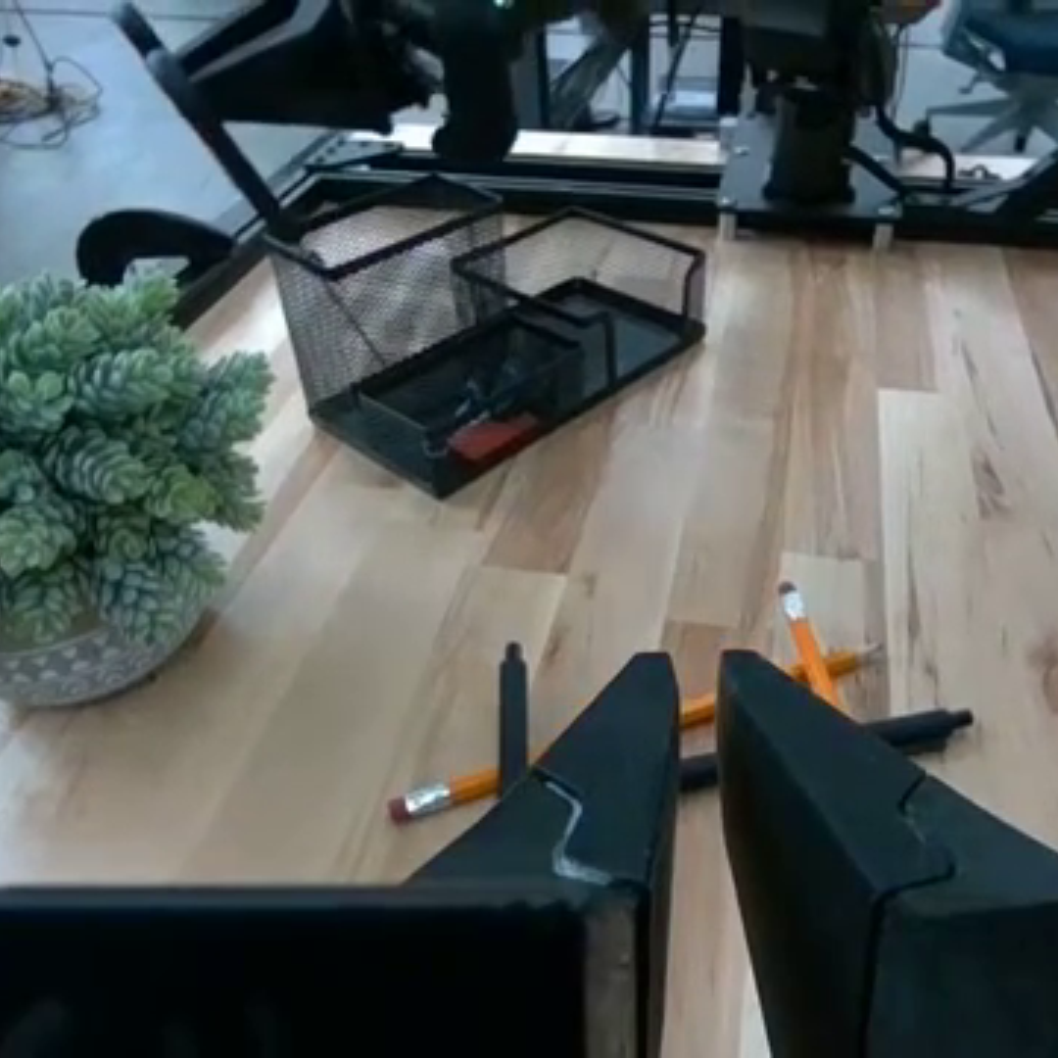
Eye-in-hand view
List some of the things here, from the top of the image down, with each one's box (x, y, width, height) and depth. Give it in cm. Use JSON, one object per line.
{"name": "black mesh desk organizer", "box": [267, 176, 438, 321], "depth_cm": 50.6}
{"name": "orange pencil", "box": [388, 647, 491, 176], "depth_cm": 31.2}

